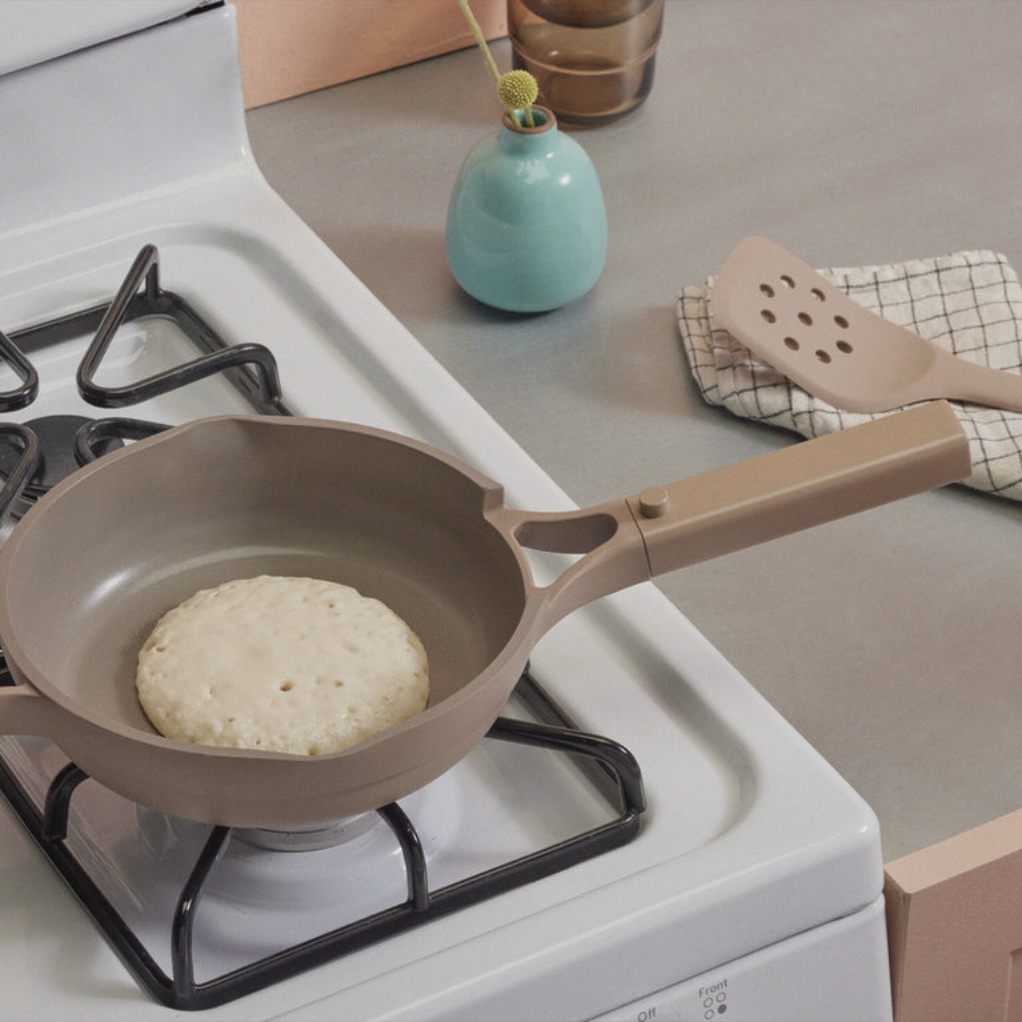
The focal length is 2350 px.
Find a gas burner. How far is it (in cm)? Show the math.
Position in the image: (309, 834)
Edges: (239, 840), (379, 821)
Size in the image = sqrt((379 - 239)^2 + (840 - 821)^2) = 141 px
True size: about 5.6 cm
Distance = focal length * true size / size in the image = 2350 * 5.6 / 141 = 93.3 cm
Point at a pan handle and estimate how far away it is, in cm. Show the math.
Position in the image: (748, 501)
Edges: (524, 545), (964, 433)
Size in the image = sqrt((964 - 524)^2 + (545 - 433)^2) = 454 px
True size: about 17.7 cm
Distance = focal length * true size / size in the image = 2350 * 17.7 / 454 = 91.6 cm
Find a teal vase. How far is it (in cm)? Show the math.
Position in the image: (526, 219)
Edges: (521, 309), (534, 107)
Size in the image = sqrt((534 - 521)^2 + (309 - 107)^2) = 202 px
True size: about 10.6 cm
Distance = focal length * true size / size in the image = 2350 * 10.6 / 202 = 123.3 cm
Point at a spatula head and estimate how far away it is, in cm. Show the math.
Position in the image: (817, 331)
Edges: (721, 269), (940, 395)
Size in the image = sqrt((940 - 721)^2 + (395 - 269)^2) = 253 px
True size: about 12.6 cm
Distance = focal length * true size / size in the image = 2350 * 12.6 / 253 = 117.0 cm
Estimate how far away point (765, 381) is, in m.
1.168
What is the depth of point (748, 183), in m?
1.346
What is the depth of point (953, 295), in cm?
121.9
